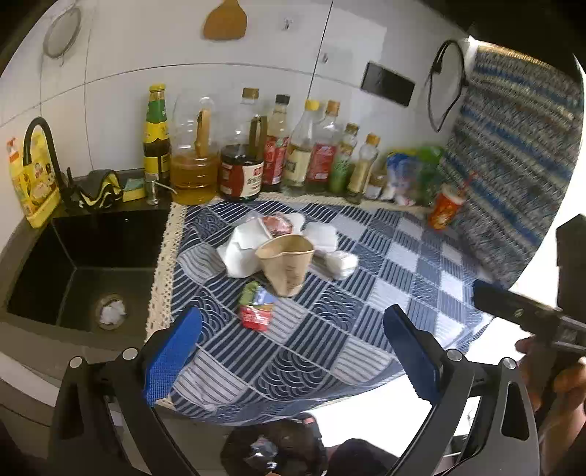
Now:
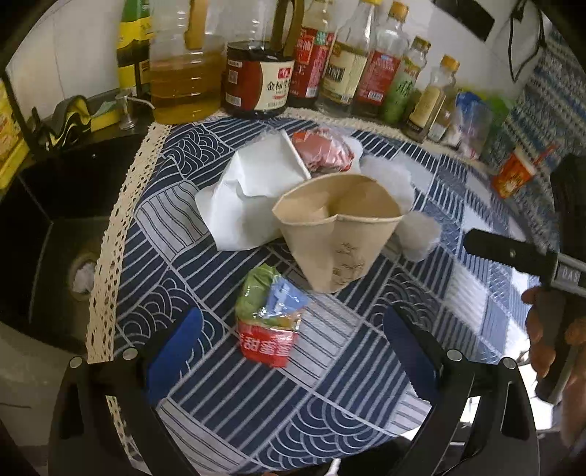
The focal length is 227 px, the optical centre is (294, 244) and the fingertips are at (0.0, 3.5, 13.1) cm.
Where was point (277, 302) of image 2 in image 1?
[259, 299]
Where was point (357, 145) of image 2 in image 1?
[300, 218]
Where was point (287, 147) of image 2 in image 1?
[260, 224]
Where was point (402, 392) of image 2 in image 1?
[340, 351]
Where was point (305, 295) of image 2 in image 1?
[274, 297]
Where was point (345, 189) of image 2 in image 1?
[289, 242]
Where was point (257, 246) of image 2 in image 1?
[249, 275]
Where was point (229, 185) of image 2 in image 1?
[234, 244]
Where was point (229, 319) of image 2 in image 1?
[236, 310]
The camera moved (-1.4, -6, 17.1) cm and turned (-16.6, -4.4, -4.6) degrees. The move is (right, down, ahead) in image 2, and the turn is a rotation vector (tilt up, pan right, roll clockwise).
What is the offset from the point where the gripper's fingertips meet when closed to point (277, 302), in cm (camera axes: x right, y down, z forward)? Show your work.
In image 1: (259, 299)
Lens distortion: small
Corrected for the turn = (259, 299) rotated by (16.6, 4.4, 4.6) degrees = (276, 230)
Parallax in y = 230 - 302 = -72 px
Pixels from centre = 230 - 244 = -14 px
Depth = (focal length * move down - pixels from centre * move ahead) / parallax = (227 * (-6) - (-14) * 17.1) / (-72) = (-1362 - (-239.4)) / (-72) = -1122.6 / (-72) = 15.6 cm
Right of the camera = (x - centre x) * depth / focal length = (277 - 294) * 15.6 / 227 = -1.2 cm
Down from the camera = (y - centre y) * depth / focal length = (302 - 244) * 15.6 / 227 = 4.0 cm
Offset = (right, down, depth) - fingertips = (-1.2, 4.0, 15.6) - (0.0, 3.5, 13.1) = (-1.2, 0.5, 2.5) cm
Would the fingertips close on that exact spot? no
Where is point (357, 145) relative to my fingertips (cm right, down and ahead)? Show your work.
In image 1: (300, 218)
Lens distortion: too large to triangulate
Estimated depth: about 22.0 cm
Right of the camera: about 6.8 cm
Down from the camera: about -10.6 cm
Offset = (right, down, depth) - fingertips = (6.8, -10.6, 22.0) - (0.0, 3.5, 13.1) = (6.8, -14.1, 8.9) cm
Would the fingertips close on that exact spot? no
